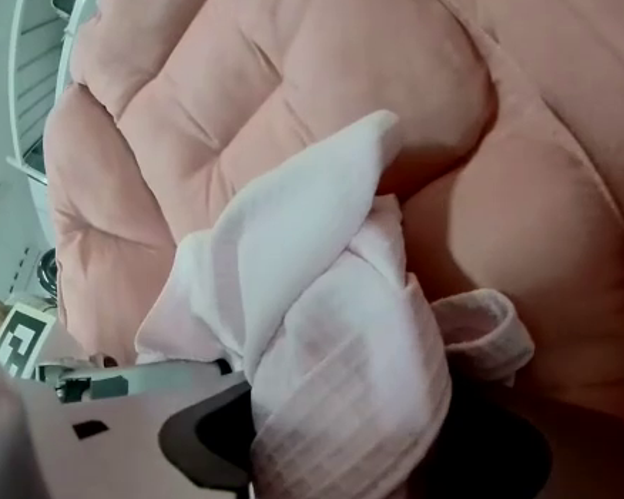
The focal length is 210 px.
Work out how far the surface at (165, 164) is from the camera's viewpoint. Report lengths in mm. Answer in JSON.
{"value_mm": 231}

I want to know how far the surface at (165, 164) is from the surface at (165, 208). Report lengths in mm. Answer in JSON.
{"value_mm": 54}

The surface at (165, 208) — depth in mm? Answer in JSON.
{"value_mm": 253}

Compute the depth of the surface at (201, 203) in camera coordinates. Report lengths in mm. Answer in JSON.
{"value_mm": 224}

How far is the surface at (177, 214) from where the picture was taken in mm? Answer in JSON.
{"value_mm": 244}

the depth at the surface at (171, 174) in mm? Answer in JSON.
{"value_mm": 233}

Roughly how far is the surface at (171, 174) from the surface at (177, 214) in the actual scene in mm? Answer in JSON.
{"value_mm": 47}

